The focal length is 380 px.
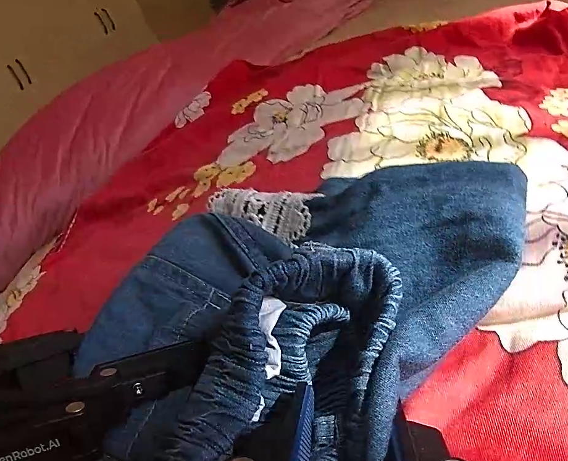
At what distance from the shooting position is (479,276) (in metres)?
0.116

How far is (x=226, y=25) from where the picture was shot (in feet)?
2.758

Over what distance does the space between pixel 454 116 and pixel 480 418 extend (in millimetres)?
235

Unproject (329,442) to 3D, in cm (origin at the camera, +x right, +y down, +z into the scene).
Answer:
(1.2, 6.1, 9.6)

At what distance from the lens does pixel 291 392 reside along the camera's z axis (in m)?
0.103

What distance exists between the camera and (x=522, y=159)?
0.199m

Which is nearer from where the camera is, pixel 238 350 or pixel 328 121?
pixel 238 350

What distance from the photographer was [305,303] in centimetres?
11.9

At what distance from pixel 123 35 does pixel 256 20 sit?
2185 mm

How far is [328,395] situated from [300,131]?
0.917 feet

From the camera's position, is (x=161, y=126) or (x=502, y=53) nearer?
(x=502, y=53)

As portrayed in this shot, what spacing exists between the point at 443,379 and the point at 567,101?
10.38 inches

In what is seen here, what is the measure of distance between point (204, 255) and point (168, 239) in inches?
1.11

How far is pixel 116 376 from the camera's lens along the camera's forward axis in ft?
0.400

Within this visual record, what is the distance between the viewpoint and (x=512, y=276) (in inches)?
4.69

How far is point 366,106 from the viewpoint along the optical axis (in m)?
0.334

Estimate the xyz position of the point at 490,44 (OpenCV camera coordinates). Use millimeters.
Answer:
(227, -234, 363)

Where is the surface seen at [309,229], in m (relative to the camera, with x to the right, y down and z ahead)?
(0.012, 0.000, 0.175)

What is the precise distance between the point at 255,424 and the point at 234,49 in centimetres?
81.4

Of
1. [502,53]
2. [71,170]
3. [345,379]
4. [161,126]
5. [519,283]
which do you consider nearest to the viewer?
[345,379]

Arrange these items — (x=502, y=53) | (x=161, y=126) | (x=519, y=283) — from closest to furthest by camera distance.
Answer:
(x=519, y=283) → (x=502, y=53) → (x=161, y=126)

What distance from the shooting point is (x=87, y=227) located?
0.510 metres

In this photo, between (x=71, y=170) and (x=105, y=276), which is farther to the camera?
(x=71, y=170)
